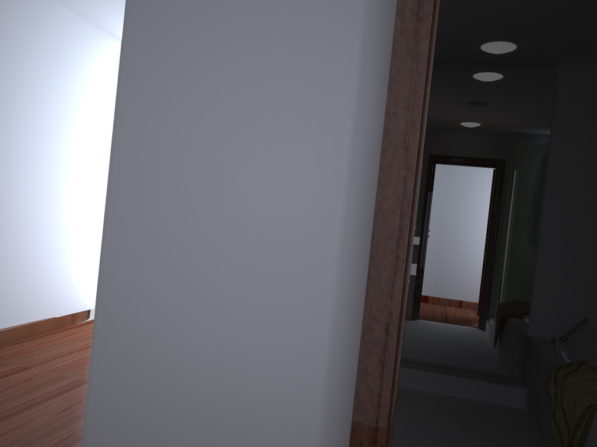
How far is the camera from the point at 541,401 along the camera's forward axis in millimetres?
3001

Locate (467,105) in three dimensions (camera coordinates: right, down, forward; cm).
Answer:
(120, -84, 368)

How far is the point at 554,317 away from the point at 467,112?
1.55 meters

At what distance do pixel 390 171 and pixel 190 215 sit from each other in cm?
53

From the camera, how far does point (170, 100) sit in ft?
4.46

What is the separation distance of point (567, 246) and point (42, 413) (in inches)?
132

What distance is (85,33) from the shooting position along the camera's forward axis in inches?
161

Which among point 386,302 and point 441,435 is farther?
point 441,435

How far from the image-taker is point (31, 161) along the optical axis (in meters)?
3.68

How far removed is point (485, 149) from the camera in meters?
3.64

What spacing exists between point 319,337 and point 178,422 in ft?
1.46

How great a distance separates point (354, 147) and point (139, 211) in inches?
23.4

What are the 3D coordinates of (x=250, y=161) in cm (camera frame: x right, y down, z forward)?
(-12, -16, 130)

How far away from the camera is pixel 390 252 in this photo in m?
1.16

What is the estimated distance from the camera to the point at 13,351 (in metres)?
3.46

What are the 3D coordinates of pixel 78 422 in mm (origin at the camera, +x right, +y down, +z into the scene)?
(-1067, 965, 2506)

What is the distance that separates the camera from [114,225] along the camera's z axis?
55.0 inches

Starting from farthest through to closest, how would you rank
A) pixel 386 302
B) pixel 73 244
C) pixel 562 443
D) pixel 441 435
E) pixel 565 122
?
1. pixel 73 244
2. pixel 565 122
3. pixel 441 435
4. pixel 562 443
5. pixel 386 302

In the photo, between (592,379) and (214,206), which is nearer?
(214,206)

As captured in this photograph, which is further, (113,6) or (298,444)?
(113,6)

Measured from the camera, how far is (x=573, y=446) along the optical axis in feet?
7.40

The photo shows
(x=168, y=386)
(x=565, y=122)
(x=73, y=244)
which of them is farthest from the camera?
(x=73, y=244)

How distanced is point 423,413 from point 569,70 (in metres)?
2.49
